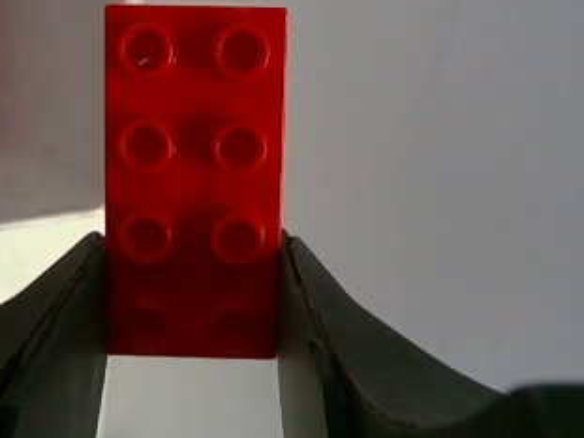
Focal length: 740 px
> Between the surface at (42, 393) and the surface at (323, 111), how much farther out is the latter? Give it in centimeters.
roughly 25.3 cm
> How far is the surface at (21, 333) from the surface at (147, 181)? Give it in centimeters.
roughly 4.4 cm
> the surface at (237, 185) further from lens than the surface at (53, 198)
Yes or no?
no
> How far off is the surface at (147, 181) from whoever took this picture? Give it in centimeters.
roughly 12.9 cm
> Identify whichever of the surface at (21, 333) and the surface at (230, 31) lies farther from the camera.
the surface at (230, 31)
